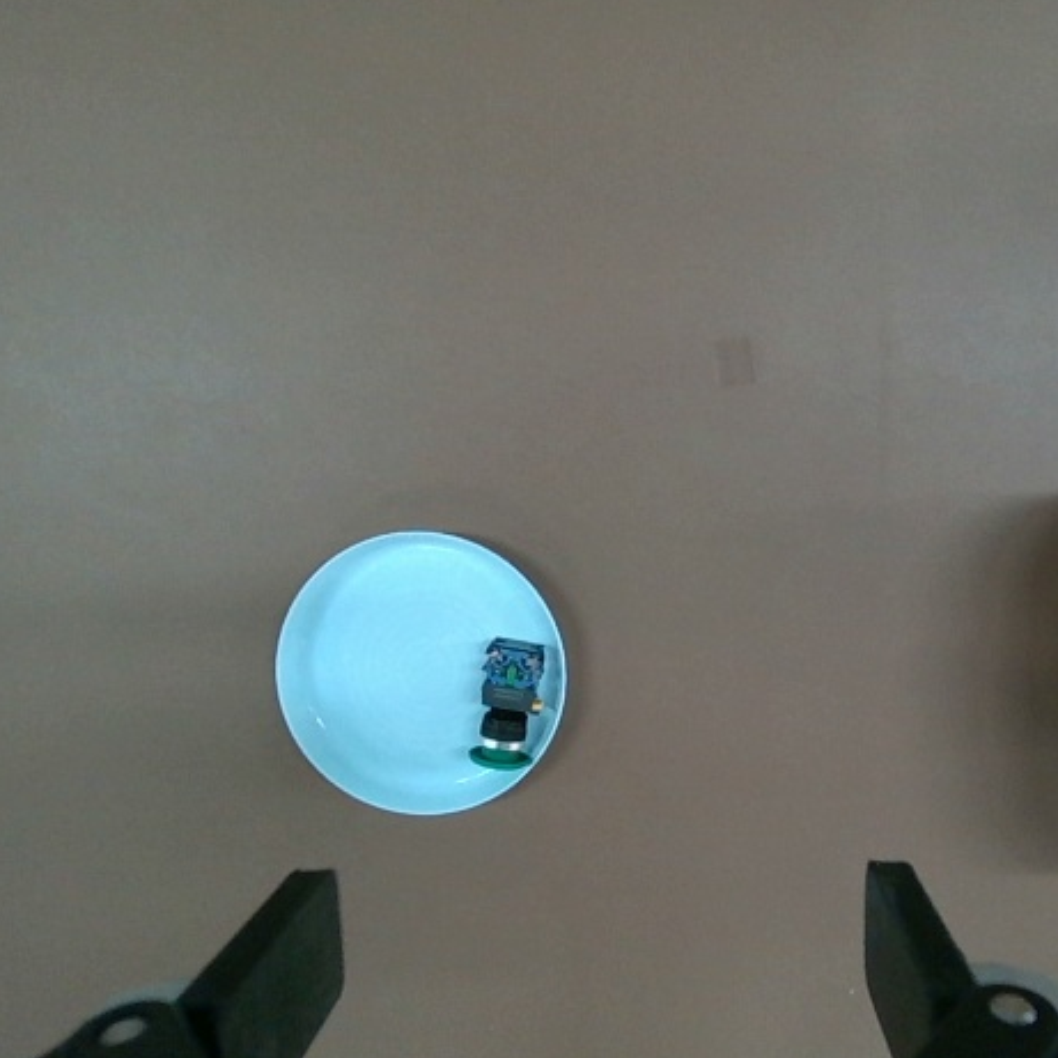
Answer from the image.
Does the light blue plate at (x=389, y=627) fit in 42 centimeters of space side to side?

Yep

